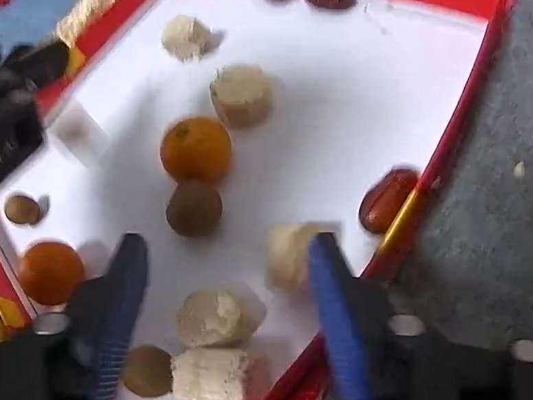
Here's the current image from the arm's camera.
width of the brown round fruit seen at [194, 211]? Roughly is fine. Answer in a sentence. I'd estimate 23 mm.
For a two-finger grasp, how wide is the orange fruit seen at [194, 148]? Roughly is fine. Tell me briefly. roughly 32 mm
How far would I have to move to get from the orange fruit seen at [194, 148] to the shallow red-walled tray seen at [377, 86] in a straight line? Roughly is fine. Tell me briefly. Roughly 93 mm.
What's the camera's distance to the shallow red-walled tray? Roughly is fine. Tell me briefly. Maybe 196 mm.
